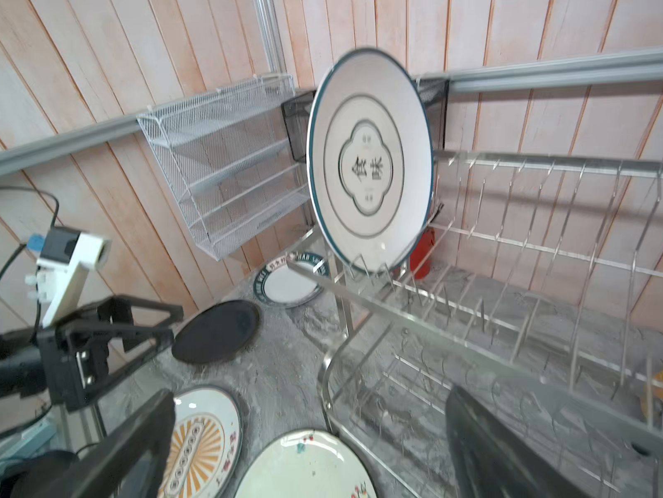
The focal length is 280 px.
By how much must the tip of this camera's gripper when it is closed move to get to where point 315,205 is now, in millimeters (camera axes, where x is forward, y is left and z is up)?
(144, 6, 84)

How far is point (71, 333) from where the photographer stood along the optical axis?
21.0 centimetres

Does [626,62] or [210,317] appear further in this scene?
[210,317]

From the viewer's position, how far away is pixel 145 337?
243mm

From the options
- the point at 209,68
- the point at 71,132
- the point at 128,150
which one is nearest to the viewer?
the point at 71,132

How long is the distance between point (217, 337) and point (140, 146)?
0.424 metres

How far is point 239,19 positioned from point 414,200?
642 millimetres

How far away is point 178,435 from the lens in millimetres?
81

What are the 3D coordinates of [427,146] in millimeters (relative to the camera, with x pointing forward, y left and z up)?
(331, -109, 111)

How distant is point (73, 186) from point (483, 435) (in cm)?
70.3

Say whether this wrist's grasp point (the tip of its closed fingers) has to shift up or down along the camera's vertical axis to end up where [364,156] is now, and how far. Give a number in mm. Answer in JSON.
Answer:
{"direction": "up", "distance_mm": 137}

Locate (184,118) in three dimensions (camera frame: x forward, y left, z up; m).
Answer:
(0.526, 0.294, 0.242)

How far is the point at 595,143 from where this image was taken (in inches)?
18.27

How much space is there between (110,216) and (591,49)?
34.15 inches

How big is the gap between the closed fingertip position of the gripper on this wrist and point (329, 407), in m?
0.365

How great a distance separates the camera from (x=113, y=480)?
57 millimetres

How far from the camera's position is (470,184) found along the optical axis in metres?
0.607

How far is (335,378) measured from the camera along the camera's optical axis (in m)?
0.509

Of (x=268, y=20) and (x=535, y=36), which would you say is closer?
(x=535, y=36)

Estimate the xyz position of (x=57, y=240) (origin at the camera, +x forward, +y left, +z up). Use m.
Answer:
(0.241, 0.258, 0.008)

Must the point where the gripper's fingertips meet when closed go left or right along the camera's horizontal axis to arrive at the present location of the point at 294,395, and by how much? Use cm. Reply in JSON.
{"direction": "left", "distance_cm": 5.9}

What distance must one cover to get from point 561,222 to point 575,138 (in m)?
0.139

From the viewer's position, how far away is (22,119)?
424 mm

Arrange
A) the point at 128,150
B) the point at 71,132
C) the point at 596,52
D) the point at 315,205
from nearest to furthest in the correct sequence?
the point at 315,205, the point at 596,52, the point at 71,132, the point at 128,150

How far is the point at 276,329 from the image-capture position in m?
0.617

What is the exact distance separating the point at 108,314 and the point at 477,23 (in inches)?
26.46
